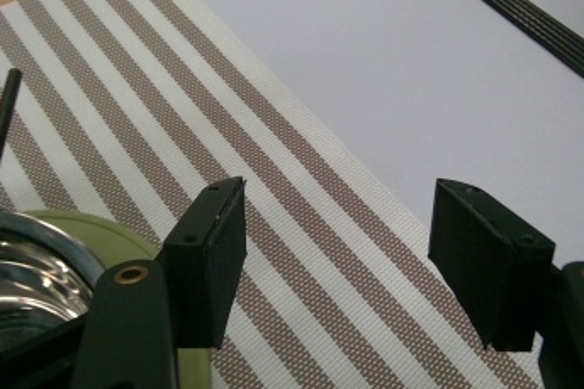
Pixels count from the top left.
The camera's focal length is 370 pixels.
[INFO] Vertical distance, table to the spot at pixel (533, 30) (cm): 0.0
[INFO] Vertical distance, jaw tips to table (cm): 6.9
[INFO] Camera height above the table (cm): 17.4
